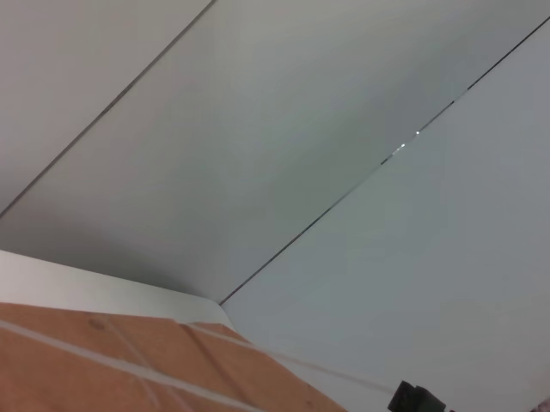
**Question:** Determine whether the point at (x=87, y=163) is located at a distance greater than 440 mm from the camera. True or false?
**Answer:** True.

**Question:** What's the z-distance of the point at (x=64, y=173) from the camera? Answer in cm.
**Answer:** ~62.6 cm.

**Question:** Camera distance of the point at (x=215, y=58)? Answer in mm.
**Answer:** ~611 mm.

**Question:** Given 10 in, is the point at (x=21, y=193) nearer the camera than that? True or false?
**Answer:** False.

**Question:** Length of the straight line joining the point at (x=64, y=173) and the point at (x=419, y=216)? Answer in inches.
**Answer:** ~18.9 in.

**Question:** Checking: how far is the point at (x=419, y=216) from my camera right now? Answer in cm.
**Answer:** ~75.5 cm.

